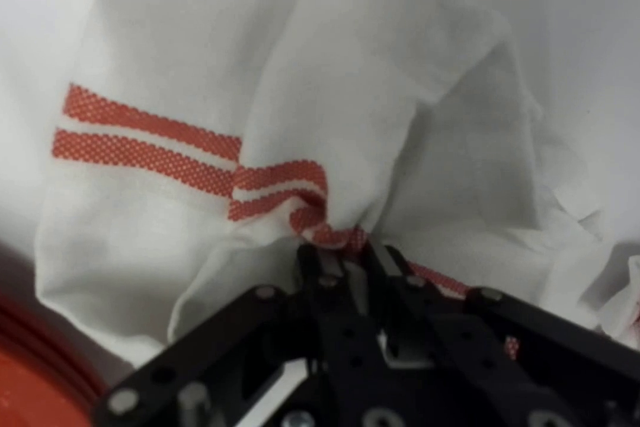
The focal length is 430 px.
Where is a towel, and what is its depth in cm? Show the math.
Position in the image: (278, 123)
Edge pixels: (48, 182), (589, 182)
Span in the image = 589 - 48 = 541 px
Physical span ~ 20.0 cm
Depth = focal length * physical span / span in the image = 430 * 20.0 / 541 = 15.9 cm
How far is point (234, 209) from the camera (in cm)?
15.8
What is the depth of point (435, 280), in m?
0.169
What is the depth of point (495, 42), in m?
0.138
